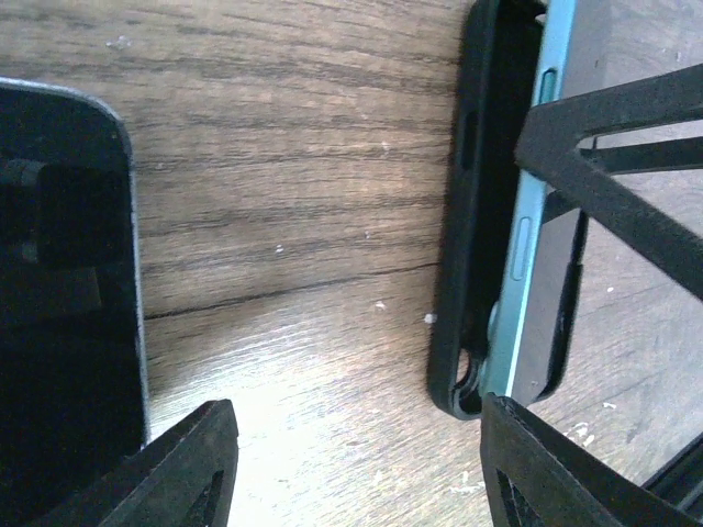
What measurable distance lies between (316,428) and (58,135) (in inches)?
4.04

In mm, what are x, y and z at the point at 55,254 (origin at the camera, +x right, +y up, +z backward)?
(-61, 3, -87)

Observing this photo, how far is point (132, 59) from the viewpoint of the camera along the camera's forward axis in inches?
3.75

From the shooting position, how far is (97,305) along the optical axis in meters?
0.092

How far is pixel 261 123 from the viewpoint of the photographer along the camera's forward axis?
11.3 cm

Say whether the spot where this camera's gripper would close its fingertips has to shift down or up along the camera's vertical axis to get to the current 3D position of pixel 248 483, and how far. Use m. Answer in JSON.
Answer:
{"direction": "down", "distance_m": 0.028}

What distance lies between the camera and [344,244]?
13.2 centimetres

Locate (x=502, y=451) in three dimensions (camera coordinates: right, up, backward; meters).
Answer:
(0.028, -0.035, -0.082)

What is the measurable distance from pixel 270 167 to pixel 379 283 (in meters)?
0.051

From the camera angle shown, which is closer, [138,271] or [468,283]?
[138,271]

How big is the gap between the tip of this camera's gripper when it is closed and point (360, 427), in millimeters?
52

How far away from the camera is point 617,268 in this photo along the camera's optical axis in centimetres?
22.8

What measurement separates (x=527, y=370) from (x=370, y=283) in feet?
0.250

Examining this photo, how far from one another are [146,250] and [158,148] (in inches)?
0.95

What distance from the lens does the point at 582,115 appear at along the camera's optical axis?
0.105 meters

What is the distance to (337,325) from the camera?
0.439ft

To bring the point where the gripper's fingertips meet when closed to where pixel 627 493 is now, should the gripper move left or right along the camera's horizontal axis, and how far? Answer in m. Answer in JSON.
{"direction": "right", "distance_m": 0.035}

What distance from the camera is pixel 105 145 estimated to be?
89mm

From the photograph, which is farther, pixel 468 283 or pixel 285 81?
pixel 468 283

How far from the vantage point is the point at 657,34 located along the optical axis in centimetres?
22.1

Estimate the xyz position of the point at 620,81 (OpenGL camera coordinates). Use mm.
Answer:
(129, 90, -207)

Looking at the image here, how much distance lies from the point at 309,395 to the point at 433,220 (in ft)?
0.236

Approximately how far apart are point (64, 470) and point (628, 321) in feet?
0.871

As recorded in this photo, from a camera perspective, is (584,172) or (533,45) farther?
(533,45)

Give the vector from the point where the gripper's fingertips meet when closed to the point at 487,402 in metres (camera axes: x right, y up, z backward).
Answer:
(0.027, 0.006, 0.003)

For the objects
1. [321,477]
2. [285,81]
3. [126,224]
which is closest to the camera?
[126,224]

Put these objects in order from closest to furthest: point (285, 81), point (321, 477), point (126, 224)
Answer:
point (126, 224), point (285, 81), point (321, 477)
